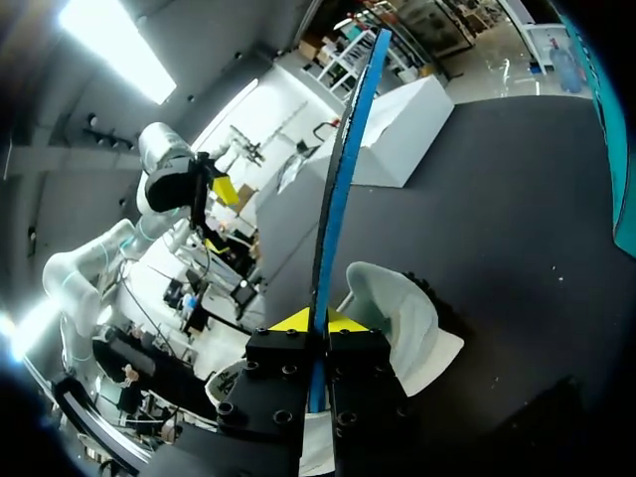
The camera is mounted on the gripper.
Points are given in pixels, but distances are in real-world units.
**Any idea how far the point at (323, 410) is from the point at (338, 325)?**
around 6.4 cm

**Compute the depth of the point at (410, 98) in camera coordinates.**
around 32.4 cm

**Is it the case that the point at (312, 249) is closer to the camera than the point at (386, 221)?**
nope

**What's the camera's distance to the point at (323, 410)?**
around 9.4 cm

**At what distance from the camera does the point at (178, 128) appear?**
around 360.3 cm

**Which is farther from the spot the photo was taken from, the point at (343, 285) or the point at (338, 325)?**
the point at (343, 285)

